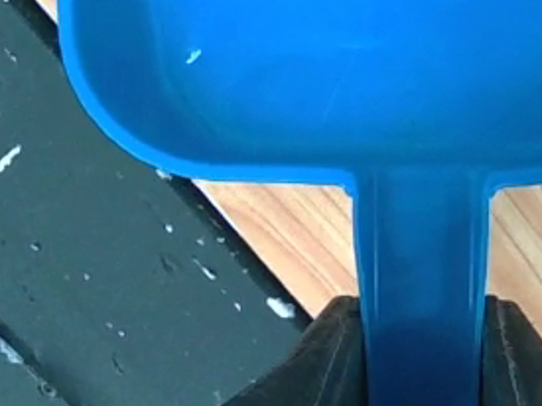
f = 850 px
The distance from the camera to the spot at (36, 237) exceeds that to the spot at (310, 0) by 6.2 centimetres.
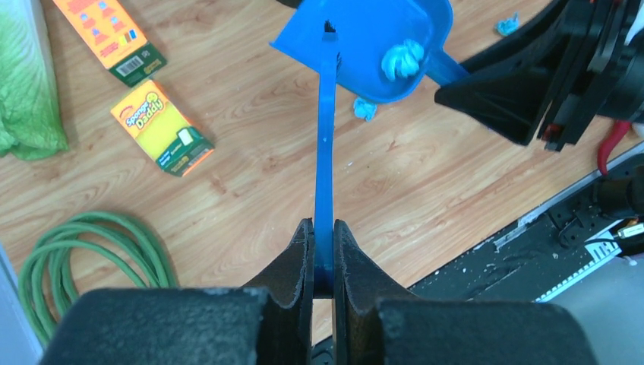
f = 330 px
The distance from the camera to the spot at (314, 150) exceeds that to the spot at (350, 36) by 26.9 centimetres.
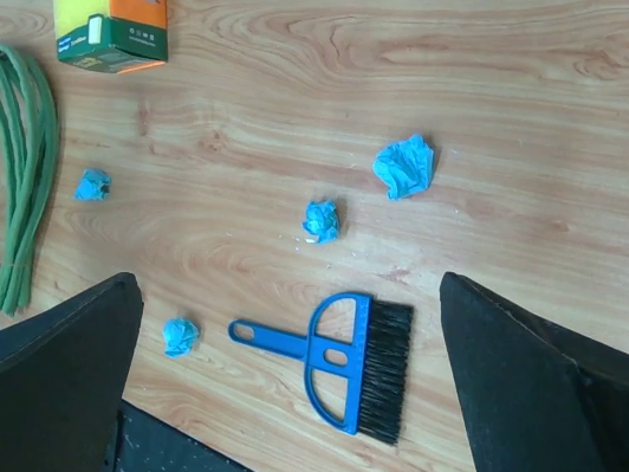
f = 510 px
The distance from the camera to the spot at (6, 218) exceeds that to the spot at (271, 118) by 12.3 centimetres.
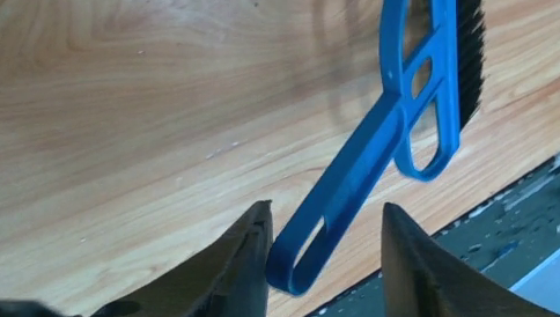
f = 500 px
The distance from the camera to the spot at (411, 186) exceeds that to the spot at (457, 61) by 4.1 centimetres.
